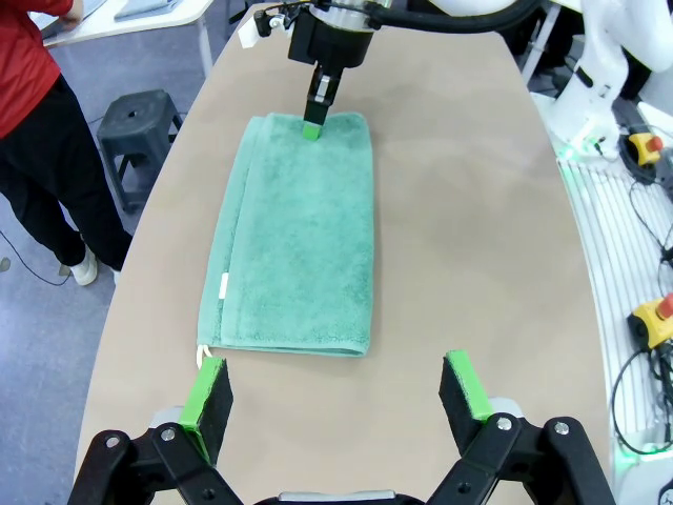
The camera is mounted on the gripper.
Guess how far the point at (359, 441) is from the lens. Give it in cm.

33.7 cm.

Distance, the point at (359, 441) to the point at (60, 23) (cm)?

124.6 cm.

Is the camera more than 300 cm away from the point at (164, 43)? (yes/no)

No.

In this picture, how far from the camera is the point at (404, 381) (cm)?

36.8 cm.

What's the distance to the point at (110, 323) from the camera position (cm)?

37.7 cm.

Tell which is farther away: the point at (60, 23) or the point at (459, 482).

The point at (60, 23).

How far is the point at (647, 384) from me, looking through this camera (cm)?

50.0 cm.

Give an estimate of the distance between the point at (110, 323) and the point at (404, 381). Give it in cm.

32.8 cm.

